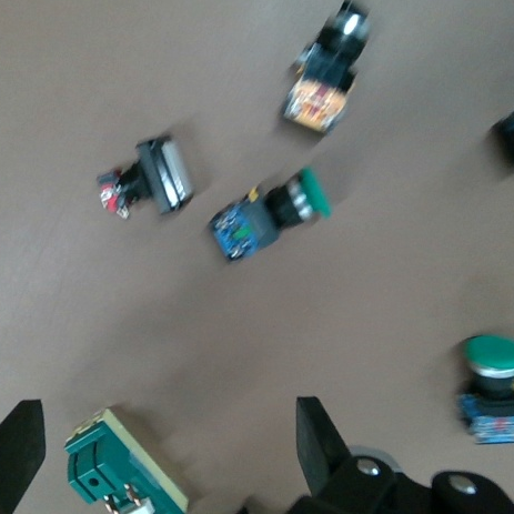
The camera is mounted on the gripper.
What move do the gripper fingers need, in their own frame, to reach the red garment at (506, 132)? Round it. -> This photo doesn't show any red garment.
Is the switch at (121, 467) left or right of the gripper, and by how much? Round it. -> 5 centimeters left
